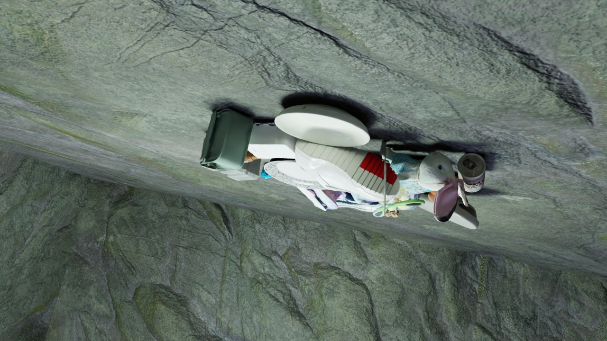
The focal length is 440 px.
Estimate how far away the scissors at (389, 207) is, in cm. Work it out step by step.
Edge pixels: (344, 205), (433, 205)
True span across the view ≈ 21.3 cm
Span in pixels = 433 − 344 = 89 px
Depth = focal length × true span ÷ span in pixels = 440 × 21.3 ÷ 89 = 105.3 cm
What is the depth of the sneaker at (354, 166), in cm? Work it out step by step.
Edge pixels: (294, 150), (399, 185)
True span across the view ≈ 23.6 cm
Span in pixels = √((399 − 294)² + (185 − 150)²) = 111 px
Depth = focal length × true span ÷ span in pixels = 440 × 23.6 ÷ 111 = 93.5 cm
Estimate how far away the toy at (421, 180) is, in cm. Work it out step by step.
Edge pixels: (381, 150), (470, 206)
True span across the view ≈ 21.7 cm
Span in pixels = √((470 − 381)² + (206 − 150)²) = 105 px
Depth = focal length × true span ÷ span in pixels = 440 × 21.7 ÷ 105 = 90.9 cm
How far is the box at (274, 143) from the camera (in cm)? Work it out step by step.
Edge pixels: (249, 141), (296, 140)
True span across the view ≈ 10.5 cm
Span in pixels = √((296 − 249)² + (141 − 140)²) = 47 px
Depth = focal length × true span ÷ span in pixels = 440 × 10.5 ÷ 47 = 98.3 cm
